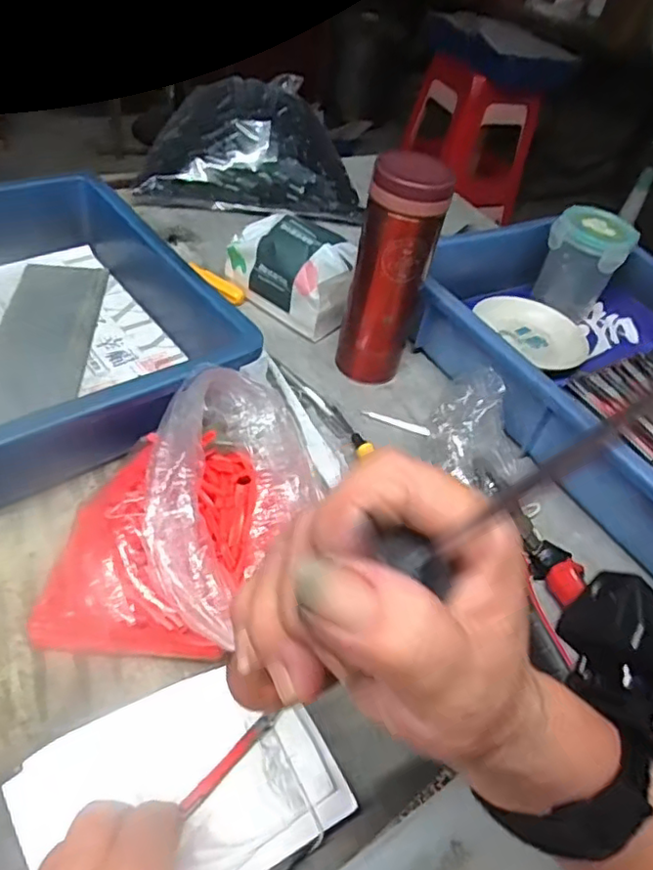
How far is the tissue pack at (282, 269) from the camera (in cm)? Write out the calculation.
Opposite edges: (232, 237), (346, 307)
Actual span ~ 12.9 cm
Span in pixels = sqrt((346 - 232)**2 + (307 - 237)**2) = 134 px
Focal length ~ 600 px
Depth = focal length * actual span / span in pixels = 600 * 12.9 / 134 = 57.8 cm
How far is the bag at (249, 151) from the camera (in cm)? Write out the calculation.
Opposite edges: (133, 187), (362, 211)
Actual span ~ 27.0 cm
Span in pixels = sqrt((362 - 133)**2 + (211 - 187)**2) = 230 px
Depth = focal length * actual span / span in pixels = 600 * 27.0 / 230 = 70.4 cm
